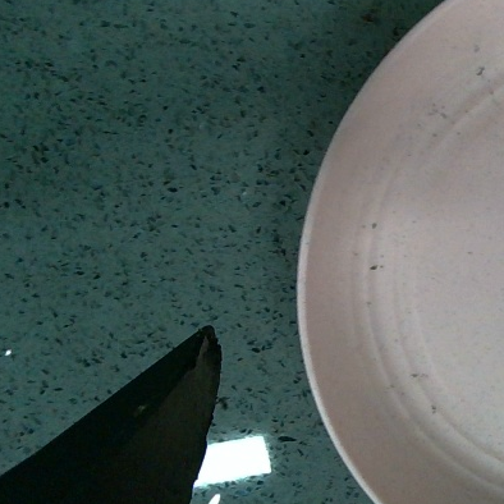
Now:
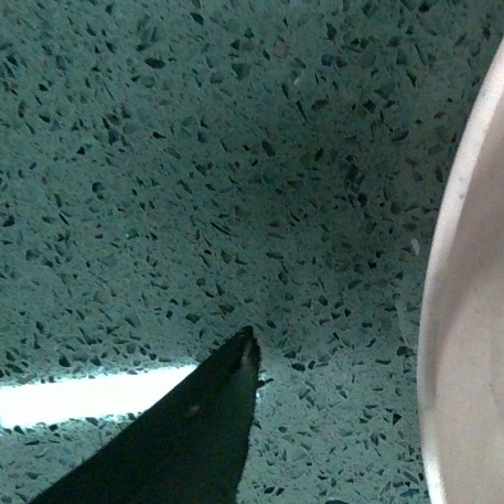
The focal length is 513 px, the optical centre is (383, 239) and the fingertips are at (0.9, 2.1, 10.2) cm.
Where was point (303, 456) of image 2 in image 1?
[262, 406]
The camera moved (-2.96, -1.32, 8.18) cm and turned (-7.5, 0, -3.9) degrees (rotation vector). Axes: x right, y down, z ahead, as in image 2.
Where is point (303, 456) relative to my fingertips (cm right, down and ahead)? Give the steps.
Match in image 1: (262, 406)
Lens distortion: small
With the camera's turn undone = (262, 406) rotated by (7.5, 0, 3.9) degrees = (257, 326)
Parallax in y = 326 - 456 = -130 px
Pixels from centre = 326 - 239 = 87 px
Depth = (focal length × move down - pixels from centre × move ahead) / parallax = (513 × (-1.32) - 87 × 8.18) / (-130) = (-677.16 - 711.66) / (-130) = -1388.82 / (-130) = 10.7 cm
Right of the camera = (x - centre x) × depth / focal length = (303 - 383) × 10.7 / 513 = -1.7 cm
Down from the camera = (y - centre y) × depth / focal length = (456 - 239) × 10.7 / 513 = 4.5 cm
From the fingertips = (right, down, depth) - fingertips = (-1.7, 4.5, 10.7) - (0.9, 2.1, 10.2) = (-2.6, 2.4, 0.5) cm
Would the fingertips close on that exact spot? no
